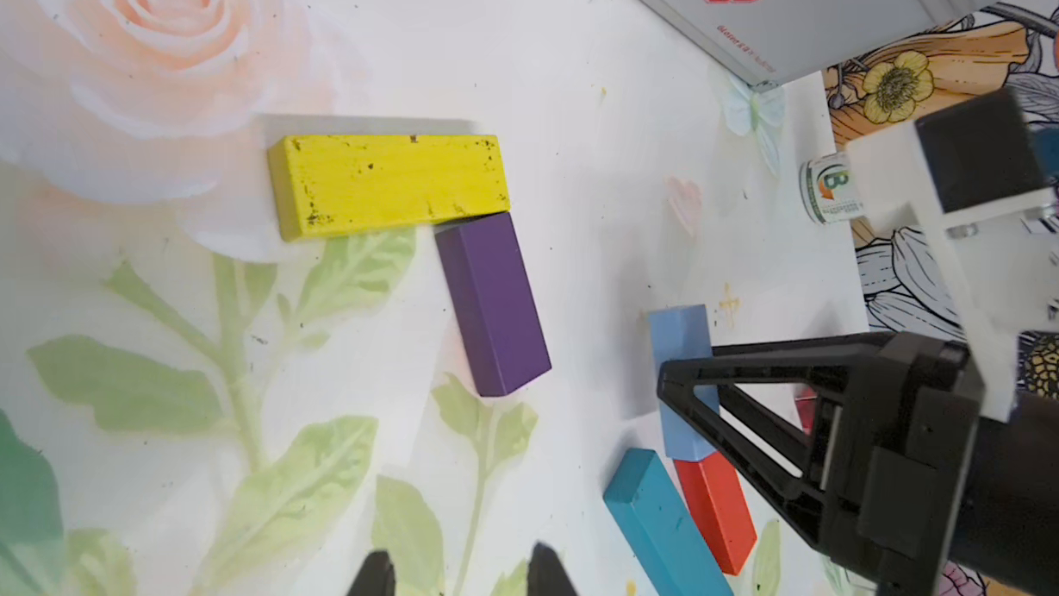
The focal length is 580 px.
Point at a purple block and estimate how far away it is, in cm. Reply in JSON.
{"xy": [481, 257], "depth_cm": 21.5}
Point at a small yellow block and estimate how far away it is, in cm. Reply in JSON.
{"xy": [349, 185], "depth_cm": 18.4}
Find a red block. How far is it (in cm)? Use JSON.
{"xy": [711, 483], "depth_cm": 28.9}
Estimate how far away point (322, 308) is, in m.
0.186
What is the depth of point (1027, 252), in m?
0.178
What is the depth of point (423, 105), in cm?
22.8
